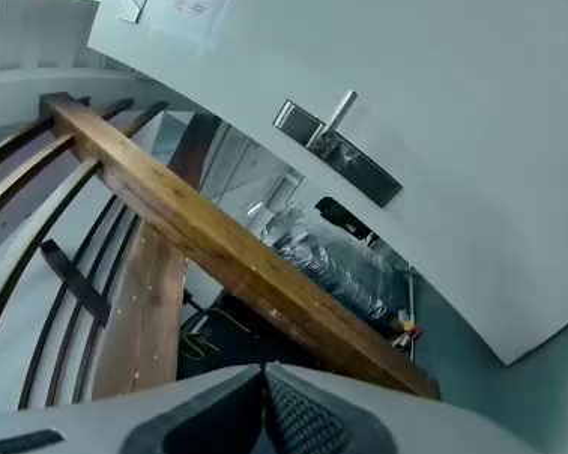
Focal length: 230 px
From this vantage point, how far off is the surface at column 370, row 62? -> 448 millimetres.
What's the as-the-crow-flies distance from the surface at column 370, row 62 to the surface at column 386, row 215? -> 361 millimetres.
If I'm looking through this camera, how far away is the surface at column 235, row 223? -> 808 millimetres.
